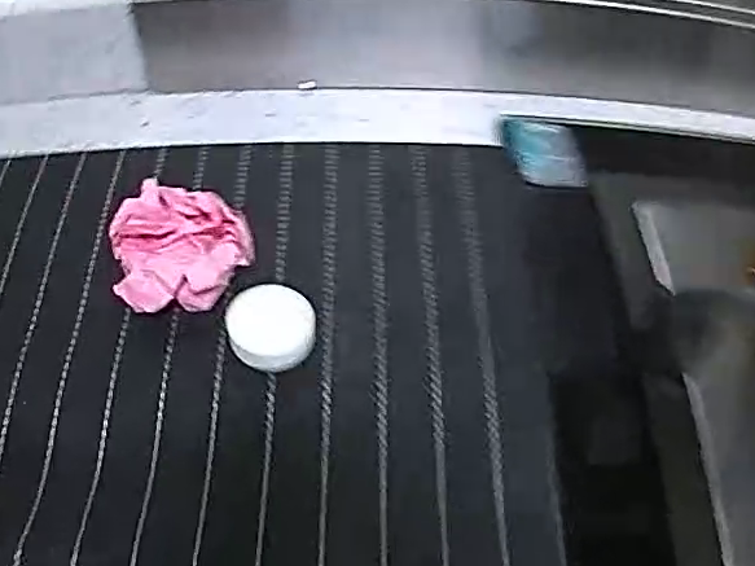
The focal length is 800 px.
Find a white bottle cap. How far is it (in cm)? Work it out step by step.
Pixel: (272, 328)
Edge pixels: (227, 328), (315, 328)
Apparent size = 315 − 227 = 88 px
True size ≈ 3.3 cm
Depth = focal length × true size ÷ apparent size = 800 × 3.3 ÷ 88 = 30.0 cm
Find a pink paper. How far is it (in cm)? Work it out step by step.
Pixel: (179, 246)
Edge pixels: (112, 247), (252, 241)
Apparent size = √((252 − 112)² + (247 − 241)²) = 140 px
True size ≈ 5.5 cm
Depth = focal length × true size ÷ apparent size = 800 × 5.5 ÷ 140 = 31.4 cm
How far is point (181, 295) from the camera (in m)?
0.308
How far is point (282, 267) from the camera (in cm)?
32.7
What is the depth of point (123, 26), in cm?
36.6
